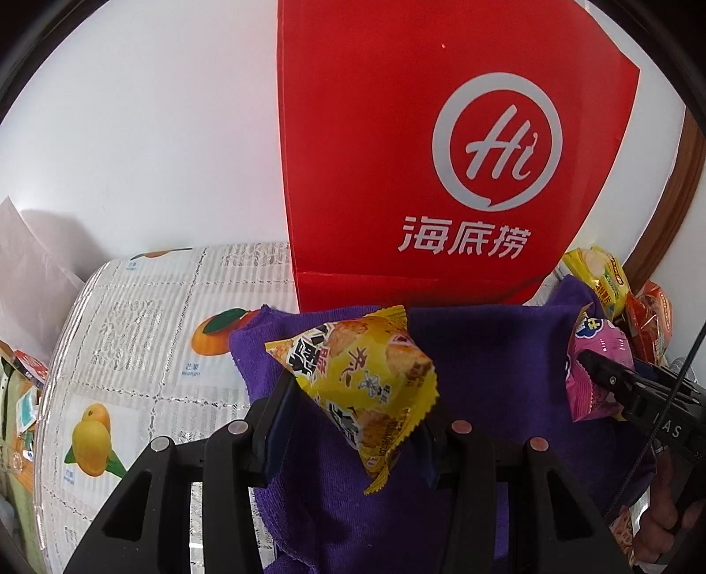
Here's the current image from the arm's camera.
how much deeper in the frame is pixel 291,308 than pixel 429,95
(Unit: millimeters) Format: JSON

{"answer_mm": 140}

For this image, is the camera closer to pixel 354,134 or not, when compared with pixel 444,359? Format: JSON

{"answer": true}

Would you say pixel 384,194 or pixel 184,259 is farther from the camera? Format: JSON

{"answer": "pixel 184,259"}

